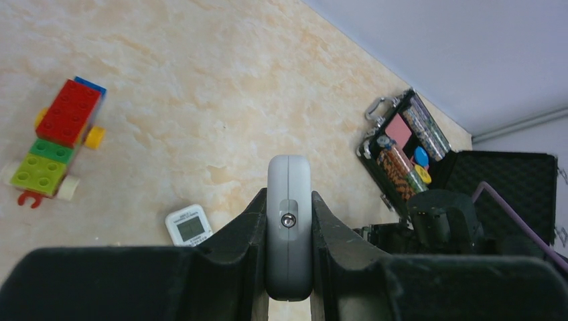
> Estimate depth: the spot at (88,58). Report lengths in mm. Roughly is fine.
371
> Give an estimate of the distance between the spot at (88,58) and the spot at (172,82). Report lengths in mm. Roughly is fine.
106
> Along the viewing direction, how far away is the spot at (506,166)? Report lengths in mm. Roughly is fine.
677
